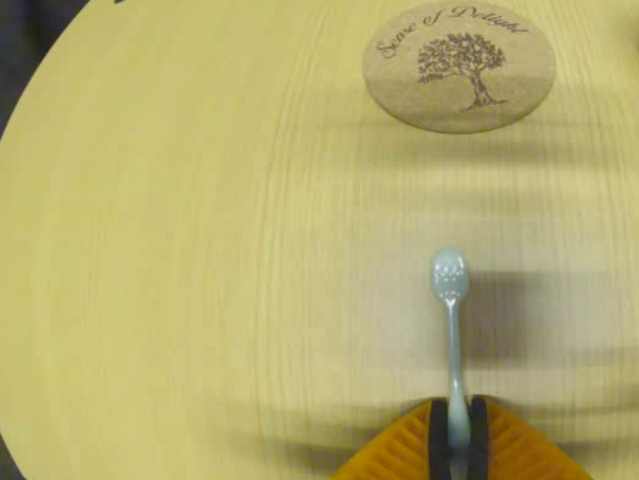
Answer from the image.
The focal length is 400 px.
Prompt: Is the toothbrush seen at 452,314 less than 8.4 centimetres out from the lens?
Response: No

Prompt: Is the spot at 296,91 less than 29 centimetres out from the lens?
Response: Yes

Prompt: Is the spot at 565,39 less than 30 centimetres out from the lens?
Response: Yes

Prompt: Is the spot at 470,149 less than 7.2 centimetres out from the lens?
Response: No

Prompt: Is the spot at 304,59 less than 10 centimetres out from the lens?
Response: No

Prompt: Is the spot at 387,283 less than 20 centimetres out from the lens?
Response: Yes

